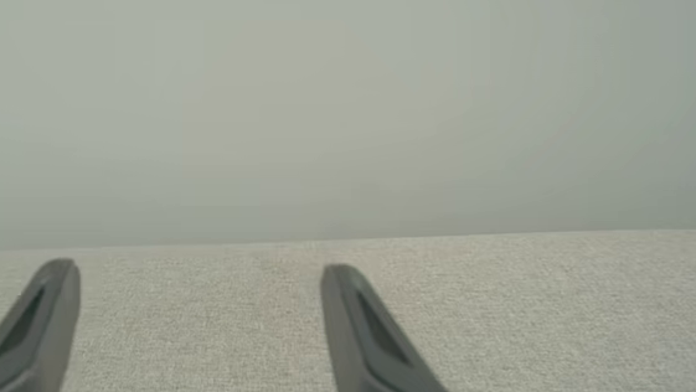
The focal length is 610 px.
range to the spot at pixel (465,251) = 17.6 inches
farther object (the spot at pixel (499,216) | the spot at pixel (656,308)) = the spot at pixel (499,216)
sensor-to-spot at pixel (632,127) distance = 24.4 inches
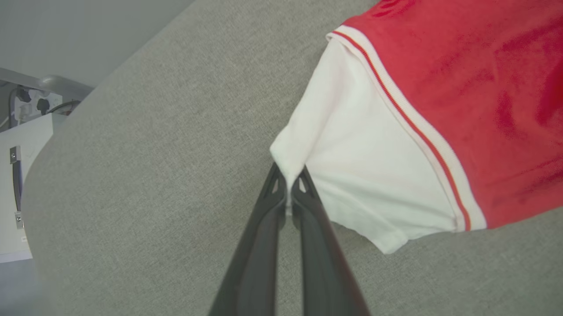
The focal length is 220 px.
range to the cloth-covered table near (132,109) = 7.8 inches
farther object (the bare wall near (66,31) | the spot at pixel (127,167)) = the bare wall near (66,31)
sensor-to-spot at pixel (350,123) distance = 6.0 inches
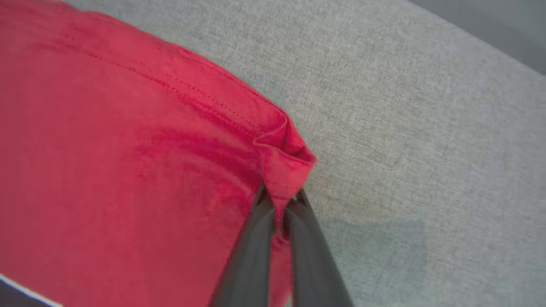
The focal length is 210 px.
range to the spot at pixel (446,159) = 5.0 inches
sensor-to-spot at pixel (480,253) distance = 4.9 inches
